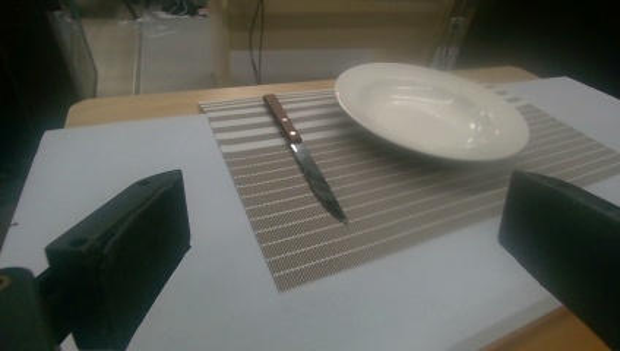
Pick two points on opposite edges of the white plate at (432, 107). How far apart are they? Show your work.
Actual size ≈ 20.9 cm
Edges: (334, 87), (528, 136)
Size in pixels = sqrt((528 - 334)^2 + (136 - 87)^2) = 200 px
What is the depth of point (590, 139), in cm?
40.5
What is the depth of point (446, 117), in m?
0.388
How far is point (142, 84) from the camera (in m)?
1.789
